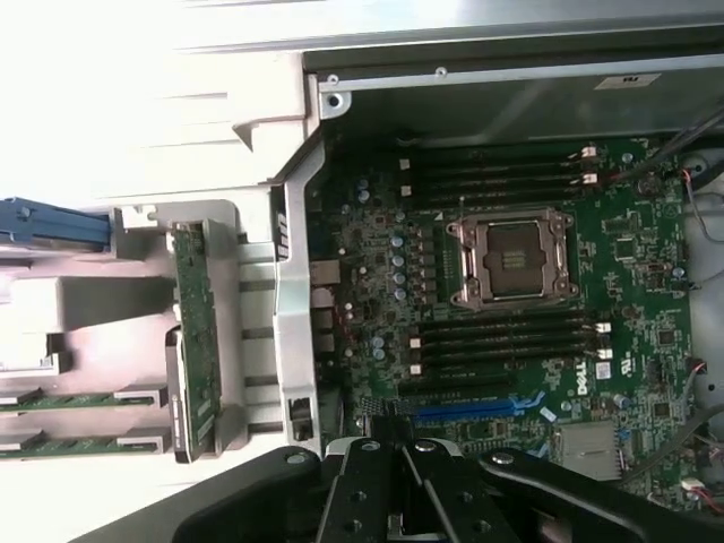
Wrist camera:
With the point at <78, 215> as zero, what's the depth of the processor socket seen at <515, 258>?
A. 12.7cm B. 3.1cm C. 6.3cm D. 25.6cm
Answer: C
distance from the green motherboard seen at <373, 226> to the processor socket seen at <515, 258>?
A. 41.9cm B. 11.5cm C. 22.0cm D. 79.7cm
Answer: B
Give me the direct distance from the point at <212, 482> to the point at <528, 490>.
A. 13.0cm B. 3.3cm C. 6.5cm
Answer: C
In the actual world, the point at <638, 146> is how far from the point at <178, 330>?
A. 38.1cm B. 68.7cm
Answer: A
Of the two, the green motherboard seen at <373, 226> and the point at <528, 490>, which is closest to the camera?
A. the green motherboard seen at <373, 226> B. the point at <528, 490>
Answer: B
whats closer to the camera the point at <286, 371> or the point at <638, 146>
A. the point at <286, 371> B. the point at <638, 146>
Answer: A
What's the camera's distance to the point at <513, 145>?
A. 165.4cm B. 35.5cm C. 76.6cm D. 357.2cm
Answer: B
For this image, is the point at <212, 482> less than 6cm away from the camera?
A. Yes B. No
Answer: B
